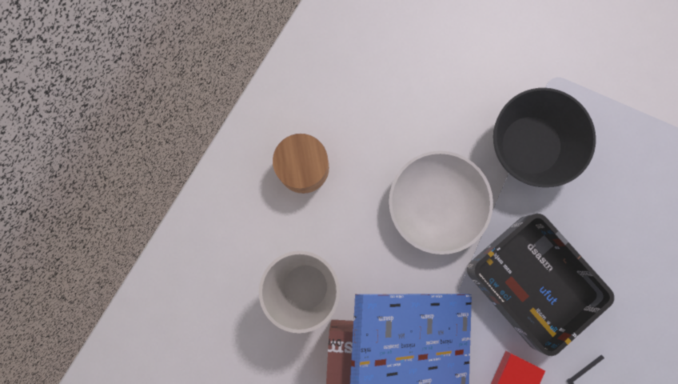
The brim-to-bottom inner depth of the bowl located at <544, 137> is 4.0 centimetres.
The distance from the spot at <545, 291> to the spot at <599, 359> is 8.4 centimetres.
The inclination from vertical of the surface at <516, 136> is 90°.
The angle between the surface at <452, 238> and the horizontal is 44°.
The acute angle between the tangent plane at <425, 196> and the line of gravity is 90°.
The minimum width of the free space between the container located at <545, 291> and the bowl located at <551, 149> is 2.6 centimetres.
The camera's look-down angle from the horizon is 83°.
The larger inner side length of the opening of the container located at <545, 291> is 10.5 centimetres.
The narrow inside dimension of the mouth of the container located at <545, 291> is 8.2 centimetres.
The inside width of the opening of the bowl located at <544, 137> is 9.4 centimetres.
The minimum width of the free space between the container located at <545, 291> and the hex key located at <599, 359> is 3.7 centimetres.
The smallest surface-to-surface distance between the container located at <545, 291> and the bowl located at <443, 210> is 1.5 centimetres.
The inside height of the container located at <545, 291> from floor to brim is 3.1 centimetres.
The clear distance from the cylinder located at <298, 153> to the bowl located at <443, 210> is 6.6 centimetres.
